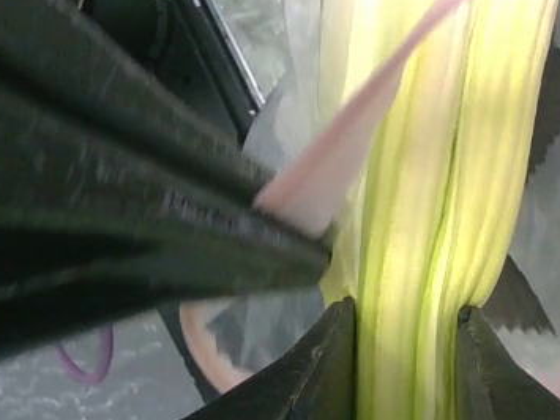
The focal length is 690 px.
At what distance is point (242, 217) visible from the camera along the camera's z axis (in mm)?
116

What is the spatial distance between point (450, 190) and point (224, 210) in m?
0.05

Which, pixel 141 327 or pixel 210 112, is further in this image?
pixel 141 327

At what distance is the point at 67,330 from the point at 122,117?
0.151 feet

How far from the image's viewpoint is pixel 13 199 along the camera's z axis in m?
0.08

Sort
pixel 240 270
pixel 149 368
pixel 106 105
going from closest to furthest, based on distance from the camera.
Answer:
pixel 106 105 → pixel 240 270 → pixel 149 368

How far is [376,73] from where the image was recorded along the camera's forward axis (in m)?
0.14

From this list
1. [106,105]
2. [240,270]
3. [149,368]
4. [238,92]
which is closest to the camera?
[106,105]

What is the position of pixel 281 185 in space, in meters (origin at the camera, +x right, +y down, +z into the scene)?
(0.001, -0.004, 0.127)

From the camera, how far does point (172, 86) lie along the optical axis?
0.43 meters

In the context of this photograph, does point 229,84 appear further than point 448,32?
Yes

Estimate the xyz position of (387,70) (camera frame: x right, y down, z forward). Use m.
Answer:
(0.021, -0.028, 0.135)

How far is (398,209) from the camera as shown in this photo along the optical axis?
0.453ft

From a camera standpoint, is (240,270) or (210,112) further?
(210,112)

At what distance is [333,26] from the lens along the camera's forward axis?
0.15 metres

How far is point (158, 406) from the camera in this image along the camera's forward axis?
457mm

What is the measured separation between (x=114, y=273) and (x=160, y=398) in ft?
1.17

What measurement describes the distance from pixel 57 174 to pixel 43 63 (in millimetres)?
14

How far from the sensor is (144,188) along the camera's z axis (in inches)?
3.90

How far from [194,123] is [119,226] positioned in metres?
0.02

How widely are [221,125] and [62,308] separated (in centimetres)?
29.8

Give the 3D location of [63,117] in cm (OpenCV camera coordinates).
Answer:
(-2.7, -1.2, 9.5)

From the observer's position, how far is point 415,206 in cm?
13.8
